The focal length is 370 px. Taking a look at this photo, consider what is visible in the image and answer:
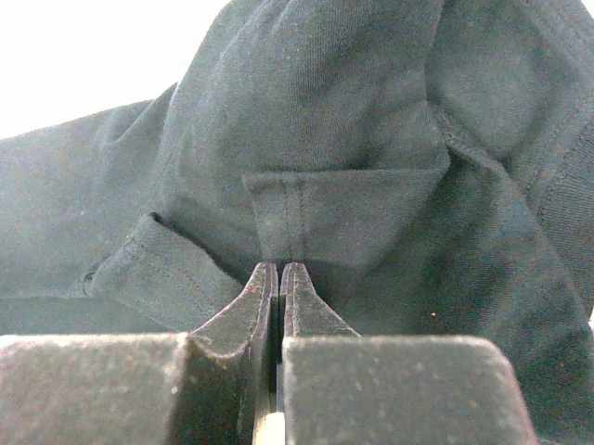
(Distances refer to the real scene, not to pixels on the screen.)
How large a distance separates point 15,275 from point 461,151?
0.825ft

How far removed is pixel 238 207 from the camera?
0.152 meters

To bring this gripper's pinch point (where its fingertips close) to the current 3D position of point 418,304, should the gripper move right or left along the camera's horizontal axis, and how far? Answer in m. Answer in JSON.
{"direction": "right", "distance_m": 0.057}

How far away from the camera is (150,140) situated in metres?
0.186

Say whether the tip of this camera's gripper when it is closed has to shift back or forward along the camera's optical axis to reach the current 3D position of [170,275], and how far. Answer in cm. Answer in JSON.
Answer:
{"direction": "forward", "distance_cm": 1.9}

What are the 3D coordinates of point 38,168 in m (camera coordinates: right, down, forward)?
(-0.153, -0.033, 0.211)

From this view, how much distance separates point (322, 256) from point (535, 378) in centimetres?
8.7

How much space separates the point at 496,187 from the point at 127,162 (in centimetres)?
17.5

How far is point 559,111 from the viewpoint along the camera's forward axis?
0.131 metres

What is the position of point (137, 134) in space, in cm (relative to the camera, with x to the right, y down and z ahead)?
(-8.4, -4.7, 18.8)

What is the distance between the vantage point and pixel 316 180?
136mm

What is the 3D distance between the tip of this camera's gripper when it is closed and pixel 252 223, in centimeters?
2.4

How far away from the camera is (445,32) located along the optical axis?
0.464ft

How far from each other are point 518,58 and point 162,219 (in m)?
0.165

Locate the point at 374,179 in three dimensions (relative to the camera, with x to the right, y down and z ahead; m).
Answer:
(0.028, -0.017, 0.137)

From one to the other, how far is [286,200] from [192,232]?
0.056m

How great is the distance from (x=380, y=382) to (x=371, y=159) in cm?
11.9

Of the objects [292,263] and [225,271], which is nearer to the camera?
[292,263]

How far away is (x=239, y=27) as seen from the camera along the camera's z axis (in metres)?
0.149

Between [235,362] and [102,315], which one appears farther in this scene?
[102,315]

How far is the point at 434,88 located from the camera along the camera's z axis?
14.4 centimetres

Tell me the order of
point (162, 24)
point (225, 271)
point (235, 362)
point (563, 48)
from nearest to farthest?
point (235, 362), point (563, 48), point (225, 271), point (162, 24)

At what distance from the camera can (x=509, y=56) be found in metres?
0.138

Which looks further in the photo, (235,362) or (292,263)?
(292,263)

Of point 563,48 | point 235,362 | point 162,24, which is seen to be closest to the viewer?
point 235,362

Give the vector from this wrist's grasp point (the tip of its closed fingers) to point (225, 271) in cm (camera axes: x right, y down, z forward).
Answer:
(-2.8, 0.2, 1.8)

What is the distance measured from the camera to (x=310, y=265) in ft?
0.472
